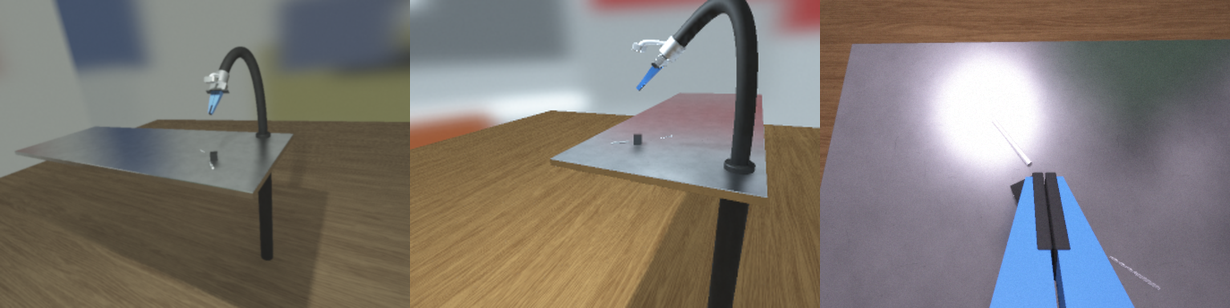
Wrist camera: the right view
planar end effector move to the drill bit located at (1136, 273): right 13.0cm and down 21.7cm
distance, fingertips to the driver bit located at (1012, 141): 23.3cm
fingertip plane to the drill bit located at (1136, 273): 10.3cm
